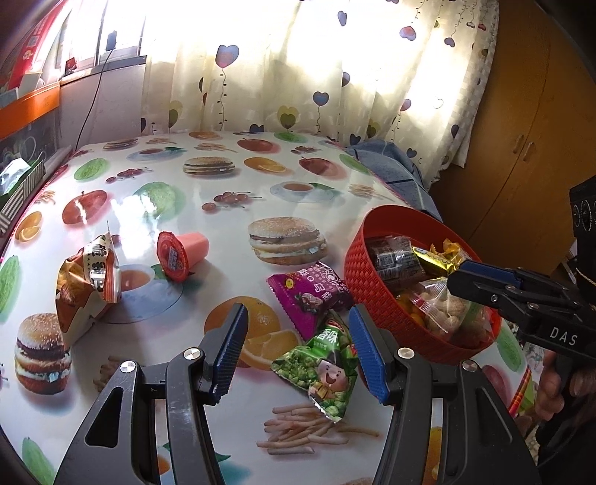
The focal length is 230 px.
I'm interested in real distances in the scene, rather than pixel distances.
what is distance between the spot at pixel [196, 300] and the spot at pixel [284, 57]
About 66.6 centimetres.
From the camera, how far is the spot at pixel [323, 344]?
About 15.7 centimetres.
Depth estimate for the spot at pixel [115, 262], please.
About 14.2 centimetres.
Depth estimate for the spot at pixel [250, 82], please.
About 45.1 centimetres.
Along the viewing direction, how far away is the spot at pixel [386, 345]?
About 8.1 centimetres.
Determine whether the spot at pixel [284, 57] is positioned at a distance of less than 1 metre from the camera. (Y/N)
Y.
